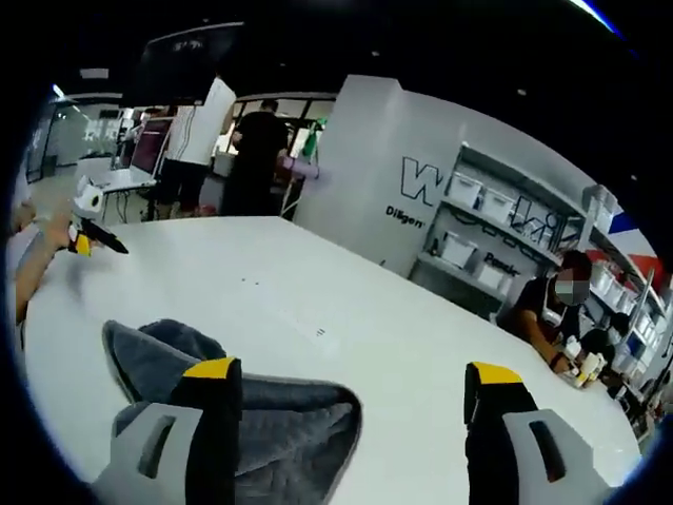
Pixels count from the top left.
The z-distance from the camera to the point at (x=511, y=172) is 1531 mm.
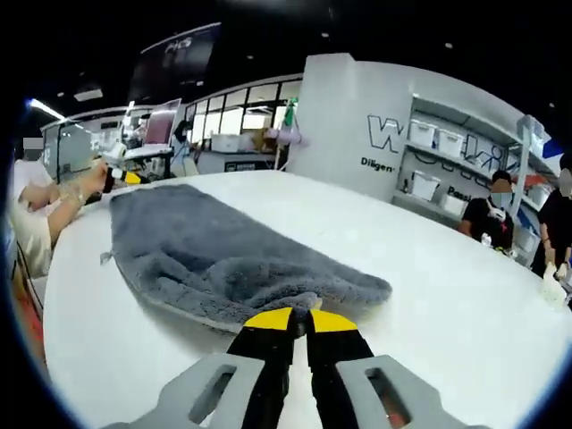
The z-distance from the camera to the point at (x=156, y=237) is 263 mm.
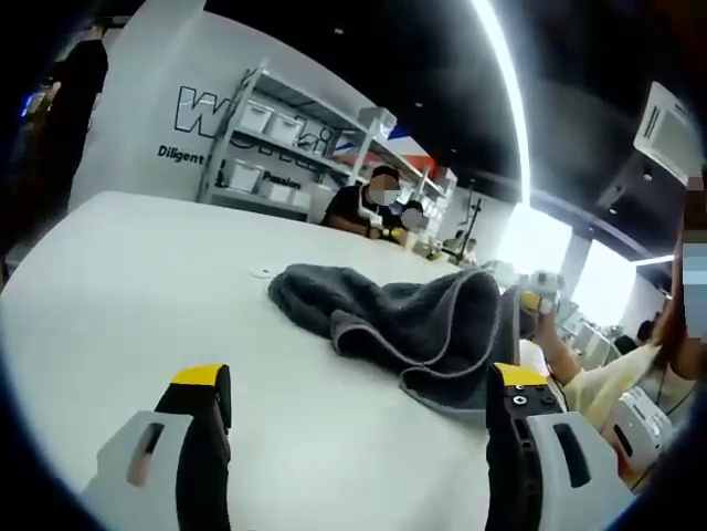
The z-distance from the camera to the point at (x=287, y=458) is 114 mm.
